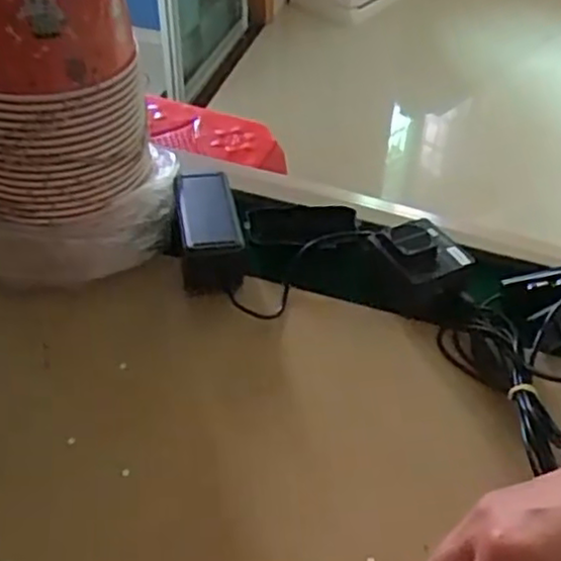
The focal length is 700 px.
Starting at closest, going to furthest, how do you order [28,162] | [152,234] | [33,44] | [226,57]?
[33,44] → [28,162] → [152,234] → [226,57]

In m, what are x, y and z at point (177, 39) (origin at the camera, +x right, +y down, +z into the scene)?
(-0.362, -0.845, 2.429)

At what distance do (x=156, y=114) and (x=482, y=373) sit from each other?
76.8cm

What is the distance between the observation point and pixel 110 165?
0.60m

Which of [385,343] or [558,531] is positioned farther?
[385,343]

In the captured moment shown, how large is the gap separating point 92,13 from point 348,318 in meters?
0.33

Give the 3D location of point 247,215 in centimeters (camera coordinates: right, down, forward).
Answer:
(-3.3, -6.5, 69.5)

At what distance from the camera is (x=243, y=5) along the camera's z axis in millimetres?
2453

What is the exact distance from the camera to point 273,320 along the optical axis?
0.63 m

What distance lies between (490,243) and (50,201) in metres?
0.42

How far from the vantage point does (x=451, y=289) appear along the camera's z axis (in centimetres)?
63.6

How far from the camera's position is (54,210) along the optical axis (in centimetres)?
60.7

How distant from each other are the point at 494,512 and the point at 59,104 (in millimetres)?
432

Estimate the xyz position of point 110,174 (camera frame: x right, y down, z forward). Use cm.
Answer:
(-14.4, -9.1, 60.2)

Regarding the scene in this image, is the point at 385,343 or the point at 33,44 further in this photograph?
the point at 385,343

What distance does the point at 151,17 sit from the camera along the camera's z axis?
8.372 feet

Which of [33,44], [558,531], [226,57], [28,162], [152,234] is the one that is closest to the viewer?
[558,531]

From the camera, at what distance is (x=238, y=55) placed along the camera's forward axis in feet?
8.56

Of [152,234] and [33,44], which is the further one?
[152,234]

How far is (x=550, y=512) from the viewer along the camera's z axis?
0.29 meters

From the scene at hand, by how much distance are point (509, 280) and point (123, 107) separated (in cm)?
37.8

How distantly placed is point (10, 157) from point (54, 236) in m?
0.08

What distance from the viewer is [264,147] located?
111.0 cm
